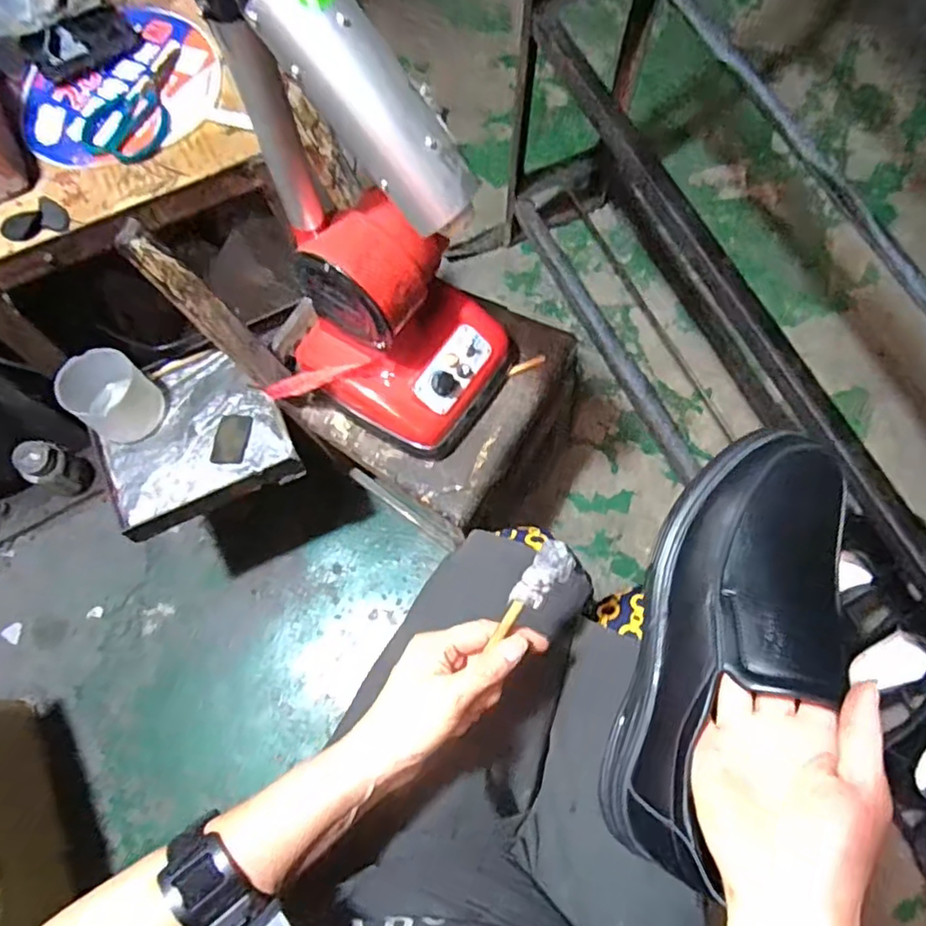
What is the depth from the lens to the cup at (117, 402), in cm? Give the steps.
Opposite edges: (70, 358), (152, 435)
True size across the view ~ 13.6 cm
Size in the image = sqrt((152 - 70)**2 + (435 - 358)**2) = 112 px
Focal length ~ 620 px
Distance from the camera = focal length * true size / size in the image = 620 * 13.6 / 112 = 75.3 cm
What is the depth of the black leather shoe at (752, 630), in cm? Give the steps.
Opposite edges: (801, 433), (693, 890)
True size across the view ~ 27.8 cm
Size in the image = sqrt((801 - 693)**2 + (890 - 433)**2) = 470 px
Distance from the camera = focal length * true size / size in the image = 620 * 27.8 / 470 = 36.7 cm
